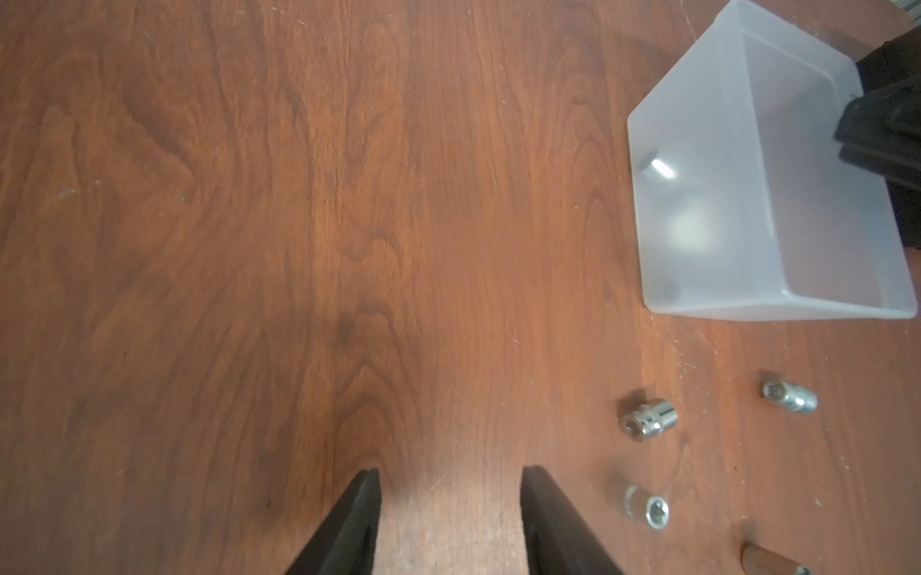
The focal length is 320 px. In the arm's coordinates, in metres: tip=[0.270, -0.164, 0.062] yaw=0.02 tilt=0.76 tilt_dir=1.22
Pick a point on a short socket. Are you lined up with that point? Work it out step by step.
Short socket: pixel (654, 418)
Where the gripper would land, going straight down: (416, 441)
Offset right in the image ≈ 0.125 m
Offset up in the image ≈ 0.005 m
Image right, in the arm's axes = (cos(yaw), sin(yaw)) = (cos(0.02), sin(0.02)) = (1.000, 0.020)
Image up, in the arm's axes = (-sin(yaw), cos(yaw)) = (-0.020, 1.000)
Move = offset right · image right + offset up · image up = 0.125 · (1.000, 0.020) + 0.005 · (-0.020, 1.000) = (0.125, 0.007) m
Target = tip + move = (0.270, -0.164) + (0.125, 0.007) = (0.395, -0.157) m
Length of the move = √(0.125² + 0.007²) = 0.125 m
Lined up (within 0.02 m)? 0.125 ≥ 0.02, so no
